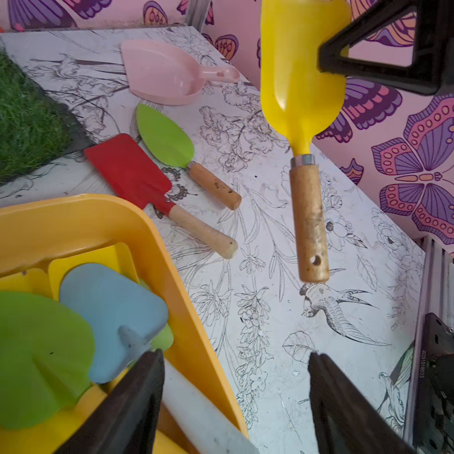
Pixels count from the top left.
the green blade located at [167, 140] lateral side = left
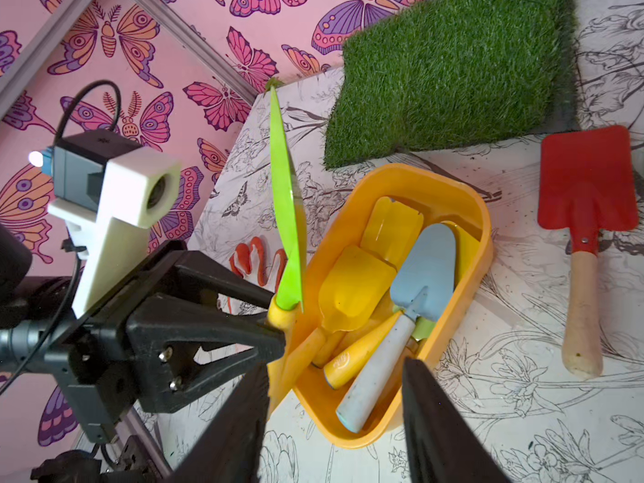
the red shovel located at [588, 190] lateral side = right
